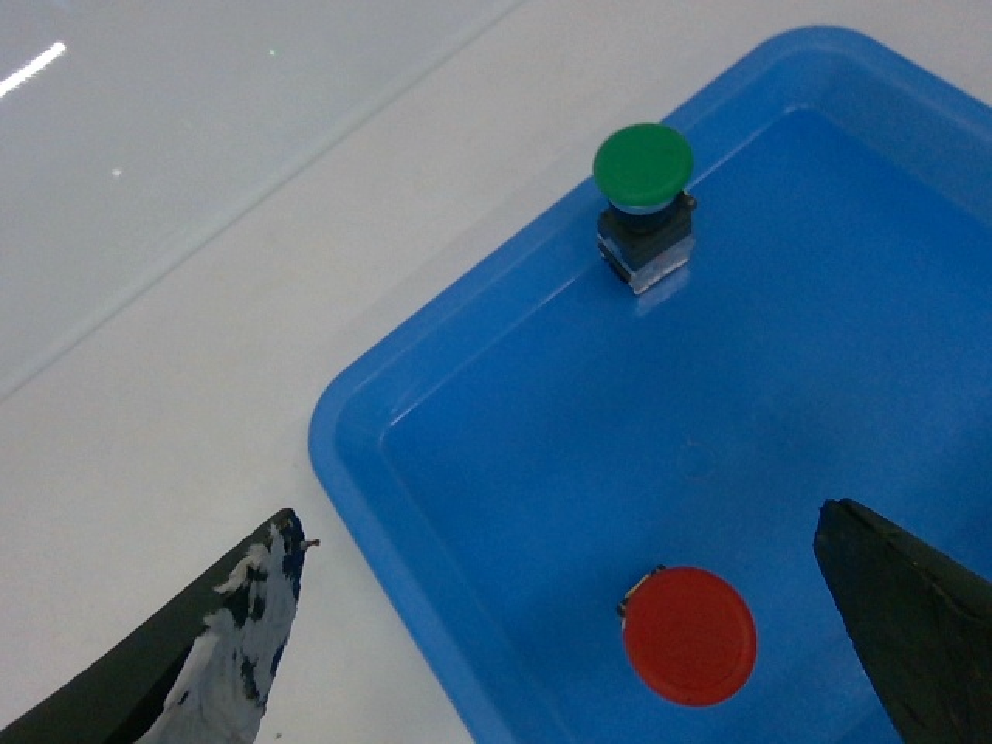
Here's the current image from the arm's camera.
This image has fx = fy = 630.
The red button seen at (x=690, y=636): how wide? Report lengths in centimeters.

3.7

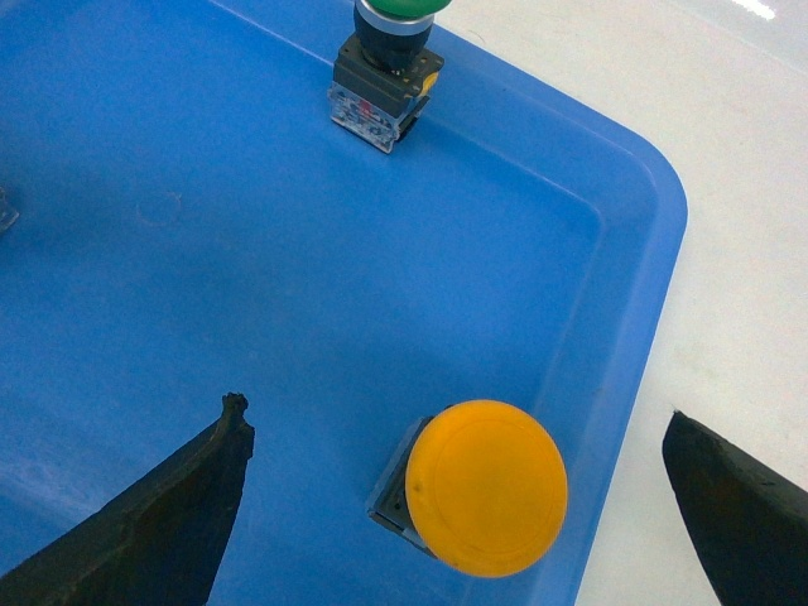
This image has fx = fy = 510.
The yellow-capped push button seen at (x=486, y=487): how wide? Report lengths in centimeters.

3.7

